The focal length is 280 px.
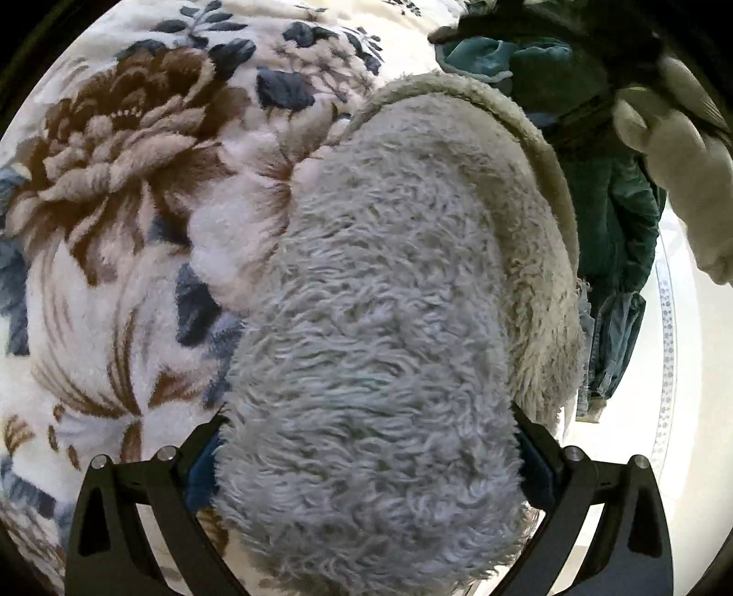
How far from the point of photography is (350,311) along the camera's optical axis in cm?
7.3

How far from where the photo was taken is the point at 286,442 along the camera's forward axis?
64mm

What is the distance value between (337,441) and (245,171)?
15.5 cm

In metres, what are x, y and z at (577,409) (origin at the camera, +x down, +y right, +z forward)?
(0.225, 0.501, 0.494)

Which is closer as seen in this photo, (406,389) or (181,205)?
(406,389)

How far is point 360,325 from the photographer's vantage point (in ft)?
0.236

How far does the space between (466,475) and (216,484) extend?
0.251 ft

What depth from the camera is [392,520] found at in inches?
2.10

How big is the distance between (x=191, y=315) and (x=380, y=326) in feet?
0.350

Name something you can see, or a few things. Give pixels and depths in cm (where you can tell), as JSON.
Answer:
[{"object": "floral blanket", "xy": [114, 183]}, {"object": "grey fleece pants", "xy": [390, 321], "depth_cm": 7.2}, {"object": "pale floor", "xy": [687, 366]}]

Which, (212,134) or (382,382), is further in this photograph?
(212,134)

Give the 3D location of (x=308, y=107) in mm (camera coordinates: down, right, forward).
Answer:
(-152, -43, 160)

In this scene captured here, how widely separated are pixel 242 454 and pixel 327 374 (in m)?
0.036

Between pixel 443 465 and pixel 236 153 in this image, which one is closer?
pixel 443 465

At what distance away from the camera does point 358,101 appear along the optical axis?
0.614ft

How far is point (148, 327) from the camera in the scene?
105mm

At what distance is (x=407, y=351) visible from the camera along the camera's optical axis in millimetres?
70

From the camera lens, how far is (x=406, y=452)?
2.41 inches
